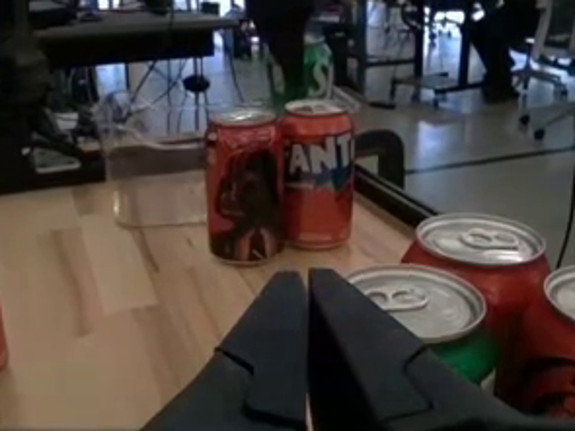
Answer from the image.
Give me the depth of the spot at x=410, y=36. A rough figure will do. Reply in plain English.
It's roughly 507 cm from the lens.
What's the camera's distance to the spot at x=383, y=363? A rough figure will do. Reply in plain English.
It's roughly 7 cm from the lens.
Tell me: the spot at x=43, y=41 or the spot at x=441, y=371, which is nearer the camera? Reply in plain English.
The spot at x=441, y=371 is closer.
